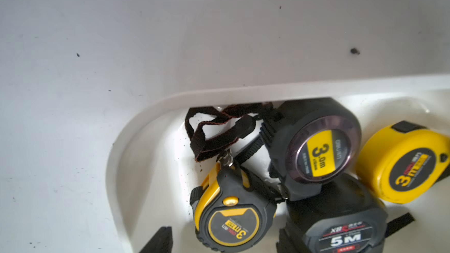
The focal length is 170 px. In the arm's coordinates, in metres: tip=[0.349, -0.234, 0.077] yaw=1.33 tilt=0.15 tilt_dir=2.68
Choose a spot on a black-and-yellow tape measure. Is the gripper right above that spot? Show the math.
Black-and-yellow tape measure: pixel (232, 202)
Going straight down, the gripper lands at: (224, 200)
Error right in the image ≈ 0.006 m
Error up in the image ≈ -0.002 m
Image right, in the arm's axes = (cos(yaw), sin(yaw)) = (cos(1.33), sin(1.33)) = (0.238, 0.971)
Image up, in the arm's axes = (-sin(yaw), cos(yaw)) = (-0.971, 0.238)
Move = error right · image right + error up · image up = 0.006 · (0.238, 0.971) + (-0.002) · (-0.971, 0.238) = (0.003, 0.005) m
Goal = tip + move = (0.349, -0.234) + (0.003, 0.005) = (0.352, -0.229) m
Distance to move = √(0.003² + 0.005²) = 0.006 m
Lined up (within 0.02 m)? 0.006 < 0.02, so yes
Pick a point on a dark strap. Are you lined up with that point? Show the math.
Dark strap: pixel (207, 148)
Going straight down, the gripper lands at: (224, 200)
Error right in the image ≈ -0.012 m
Error up in the image ≈ 0.032 m
Image right, in the arm's axes = (cos(yaw), sin(yaw)) = (cos(1.33), sin(1.33)) = (0.238, 0.971)
Image up, in the arm's axes = (-sin(yaw), cos(yaw)) = (-0.971, 0.238)
Move = error right · image right + error up · image up = -0.012 · (0.238, 0.971) + 0.032 · (-0.971, 0.238) = (-0.034, -0.004) m
Goal = tip + move = (0.349, -0.234) + (-0.034, -0.004) = (0.315, -0.238) m
Distance to move = √((-0.034)² + (-0.004)²) = 0.034 m
Lined up (within 0.02 m)? 0.034 ≥ 0.02, so no
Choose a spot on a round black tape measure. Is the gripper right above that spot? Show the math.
Round black tape measure: pixel (311, 130)
Going straight down, the gripper lands at: (224, 200)
Error right in the image ≈ 0.051 m
Error up in the image ≈ 0.049 m
Image right, in the arm's axes = (cos(yaw), sin(yaw)) = (cos(1.33), sin(1.33)) = (0.238, 0.971)
Image up, in the arm's axes = (-sin(yaw), cos(yaw)) = (-0.971, 0.238)
Move = error right · image right + error up · image up = 0.051 · (0.238, 0.971) + 0.049 · (-0.971, 0.238) = (-0.035, 0.061) m
Goal = tip + move = (0.349, -0.234) + (-0.035, 0.061) = (0.314, -0.173) m
Distance to move = √((-0.035)² + 0.061²) = 0.070 m
Lined up (within 0.02 m)? 0.070 ≥ 0.02, so no
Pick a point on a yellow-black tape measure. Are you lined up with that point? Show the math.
Yellow-black tape measure: pixel (409, 156)
Going straight down, the gripper lands at: (224, 200)
Error right in the image ≈ 0.128 m
Error up in the image ≈ 0.026 m
Image right, in the arm's axes = (cos(yaw), sin(yaw)) = (cos(1.33), sin(1.33)) = (0.238, 0.971)
Image up, in the arm's axes = (-sin(yaw), cos(yaw)) = (-0.971, 0.238)
Move = error right · image right + error up · image up = 0.128 · (0.238, 0.971) + 0.026 · (-0.971, 0.238) = (0.005, 0.130) m
Goal = tip + move = (0.349, -0.234) + (0.005, 0.130) = (0.354, -0.104) m
Distance to move = √(0.005² + 0.130²) = 0.130 m
Lined up (within 0.02 m)? 0.130 ≥ 0.02, so no
